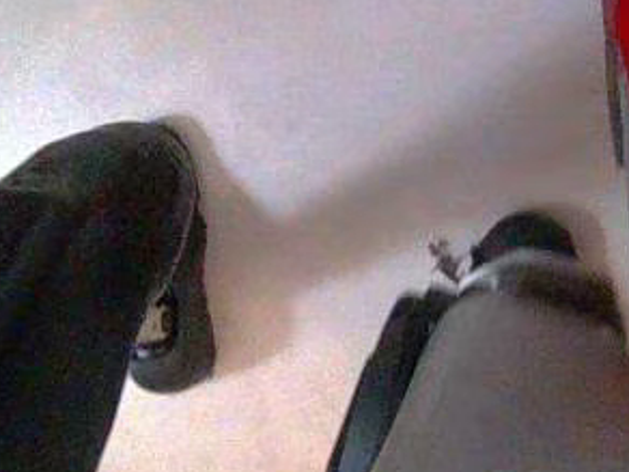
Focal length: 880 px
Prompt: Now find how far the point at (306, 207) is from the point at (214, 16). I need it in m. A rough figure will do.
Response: 0.16 m.

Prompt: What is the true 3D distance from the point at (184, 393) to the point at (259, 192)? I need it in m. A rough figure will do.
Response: 0.17 m.

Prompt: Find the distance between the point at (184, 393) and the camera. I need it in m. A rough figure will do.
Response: 0.70 m.

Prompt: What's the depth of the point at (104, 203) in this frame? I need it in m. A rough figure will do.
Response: 0.08 m.

